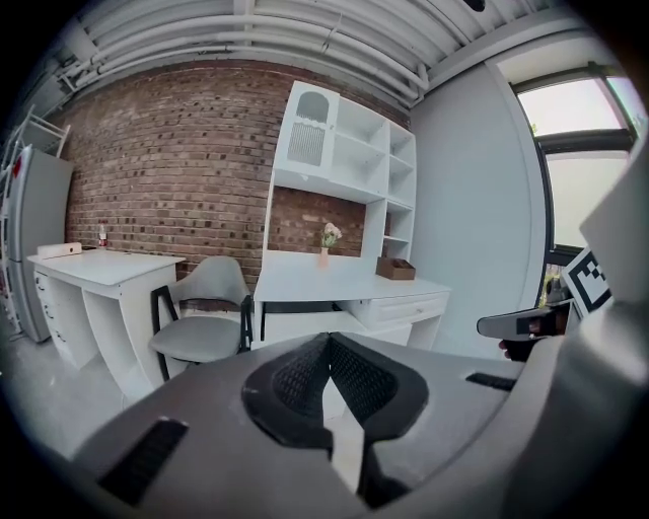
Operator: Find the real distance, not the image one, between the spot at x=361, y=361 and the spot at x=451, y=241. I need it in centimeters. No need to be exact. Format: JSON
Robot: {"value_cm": 137}
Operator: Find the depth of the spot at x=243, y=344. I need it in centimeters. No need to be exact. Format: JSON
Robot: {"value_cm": 58}
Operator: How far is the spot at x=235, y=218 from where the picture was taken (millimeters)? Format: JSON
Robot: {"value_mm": 927}
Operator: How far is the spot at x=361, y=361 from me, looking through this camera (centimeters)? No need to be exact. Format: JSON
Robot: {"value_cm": 7}
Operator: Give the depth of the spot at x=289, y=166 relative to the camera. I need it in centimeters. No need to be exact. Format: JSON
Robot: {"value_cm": 70}
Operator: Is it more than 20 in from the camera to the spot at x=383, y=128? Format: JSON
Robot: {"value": true}
